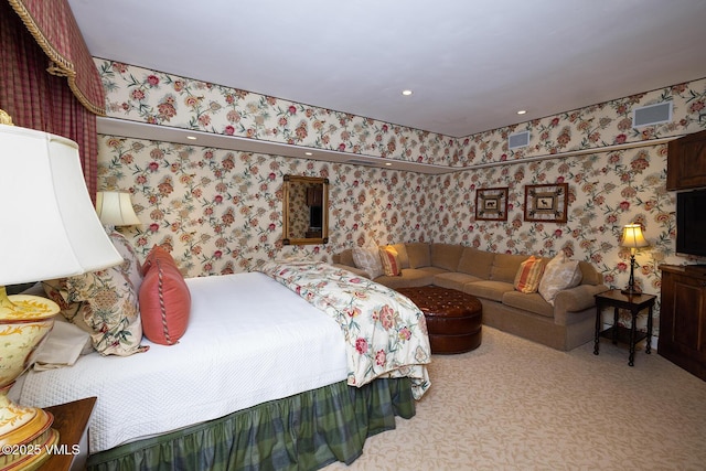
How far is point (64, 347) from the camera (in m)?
1.33
